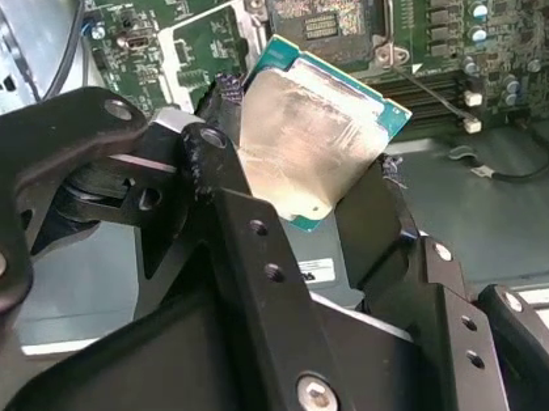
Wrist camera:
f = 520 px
### Not the pixel distance, the real one: how far is the spot at pixel x=451, y=9 from the spot at pixel x=417, y=122 in cm? A rough figure will do.
8 centimetres.

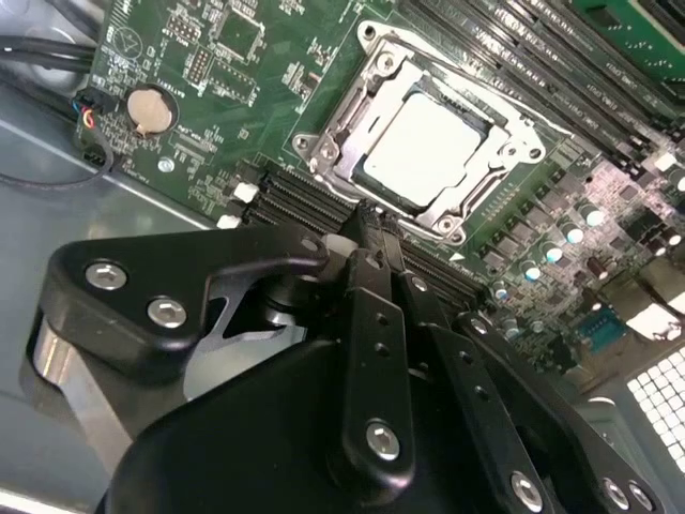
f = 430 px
### Not the pixel distance, the real one: how far is the spot at pixel x=214, y=453 from the spot at pixel x=151, y=305 in cm? A rough figure will do.
3 centimetres.

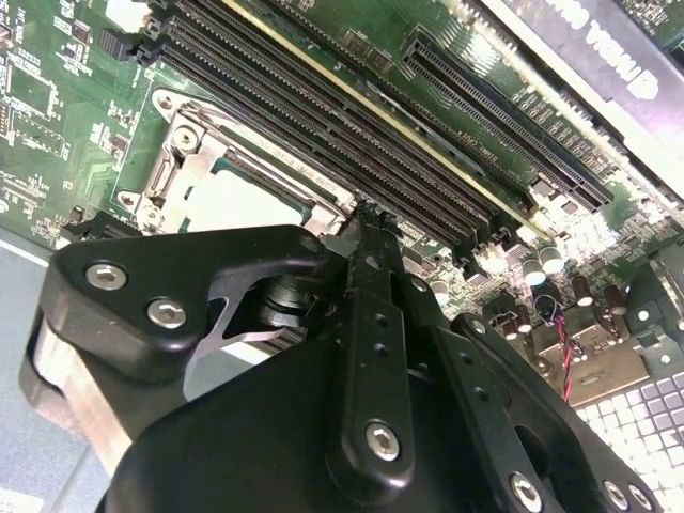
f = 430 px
### Not the pixel distance, the real one: how far is the spot at pixel x=88, y=415 from the spot at pixel x=374, y=262 in cm? A rough figure will do.
8 centimetres.

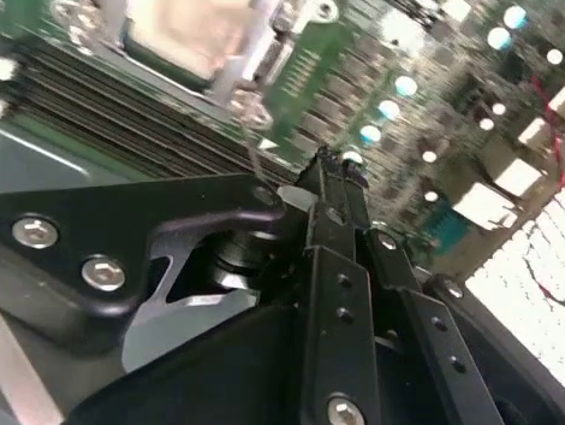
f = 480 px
### Not the pixel distance, the real one: how far is the spot at pixel x=161, y=214 from the spot at pixel x=528, y=36 in cm? A rough figure will do.
18 centimetres.

